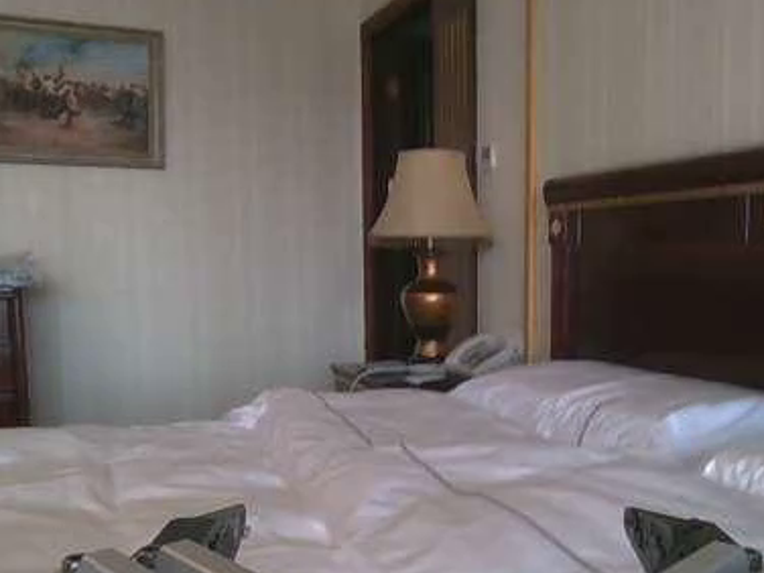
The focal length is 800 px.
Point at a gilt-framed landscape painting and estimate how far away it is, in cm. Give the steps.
Location: (61, 90)
Opposite edges: (59, 164), (65, 24)
Apparent span = √((65 − 59)² + (164 − 24)²) = 140 px
Actual span ≈ 60.8 cm
Distance from the camera = focal length × actual span / apparent span = 800 × 60.8 / 140 = 347.4 cm
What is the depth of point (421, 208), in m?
2.638
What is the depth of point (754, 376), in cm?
172.9
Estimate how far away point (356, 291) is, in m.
4.087
